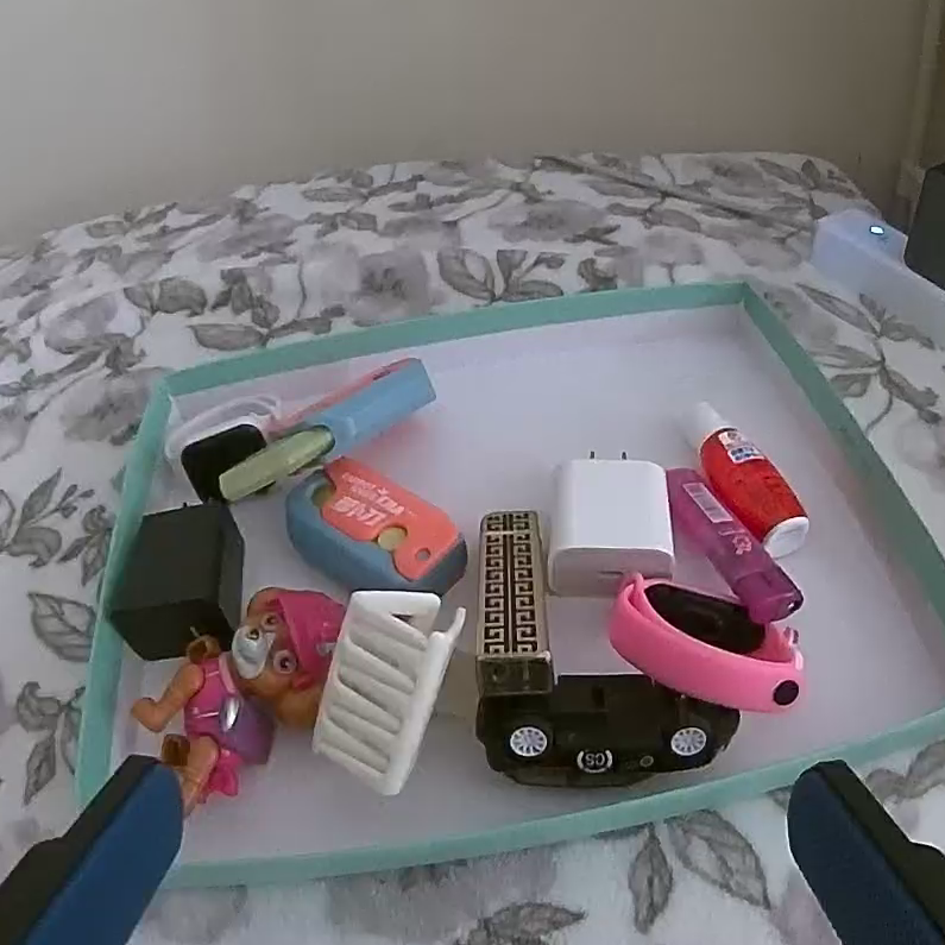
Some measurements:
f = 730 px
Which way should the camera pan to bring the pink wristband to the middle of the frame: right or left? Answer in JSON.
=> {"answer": "right"}
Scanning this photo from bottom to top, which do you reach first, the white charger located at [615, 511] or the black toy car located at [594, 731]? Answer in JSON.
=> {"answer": "the black toy car"}
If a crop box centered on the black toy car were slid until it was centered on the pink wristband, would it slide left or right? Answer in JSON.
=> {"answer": "right"}
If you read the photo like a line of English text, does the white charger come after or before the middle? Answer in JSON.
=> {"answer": "after"}
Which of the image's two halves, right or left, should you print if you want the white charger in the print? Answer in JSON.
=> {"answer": "right"}
